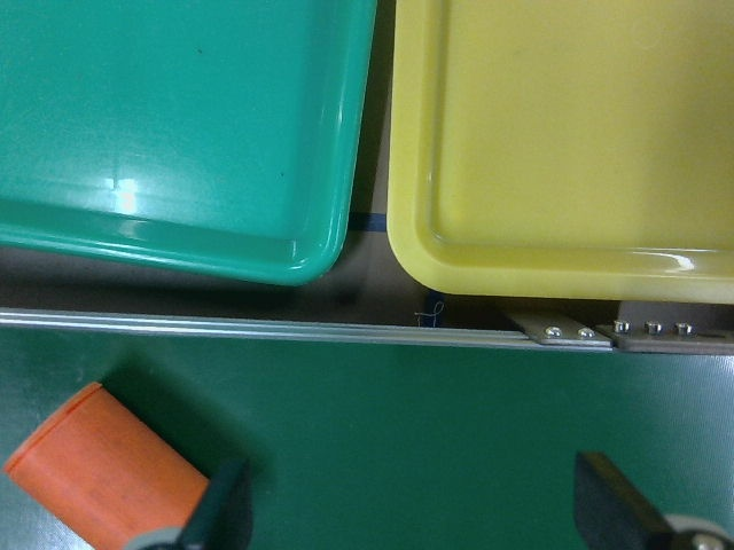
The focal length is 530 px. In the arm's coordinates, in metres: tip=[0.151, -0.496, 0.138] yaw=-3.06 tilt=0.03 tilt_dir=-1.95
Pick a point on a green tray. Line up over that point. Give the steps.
Green tray: at (179, 134)
Where the gripper would land: (395, 393)
Error right in the picture: about -0.107 m
Error up in the picture: about 0.123 m
Picture right, in the arm's axes = (cos(yaw), sin(yaw)) = (cos(-3.06), sin(-3.06)) = (-0.997, -0.082)
Picture up, in the arm's axes = (-sin(yaw), cos(yaw)) = (0.082, -0.997)
Move = error right * picture right + error up * picture up = -0.107 * (-0.997, -0.082) + 0.123 * (0.082, -0.997) = (0.117, -0.114) m
Target = tip + move = (0.151, -0.496) + (0.117, -0.114) = (0.268, -0.610) m
Distance to move = sqrt(0.117^2 + (-0.114)^2) = 0.163 m
Lined up to begin with (within 0.02 m)? 0.163 >= 0.02, so no
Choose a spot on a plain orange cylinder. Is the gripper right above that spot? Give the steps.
Plain orange cylinder: at (93, 463)
Where the gripper would land: (395, 393)
Error right in the picture: about -0.123 m
Error up in the picture: about -0.020 m
Picture right, in the arm's axes = (cos(yaw), sin(yaw)) = (cos(-3.06), sin(-3.06)) = (-0.997, -0.082)
Picture up, in the arm's axes = (-sin(yaw), cos(yaw)) = (0.082, -0.997)
Move = error right * picture right + error up * picture up = -0.123 * (-0.997, -0.082) + (-0.020) * (0.082, -0.997) = (0.121, 0.030) m
Target = tip + move = (0.151, -0.496) + (0.121, 0.030) = (0.272, -0.466) m
Distance to move = sqrt(0.121^2 + 0.030^2) = 0.125 m
Lined up (within 0.02 m)? 0.125 >= 0.02, so no
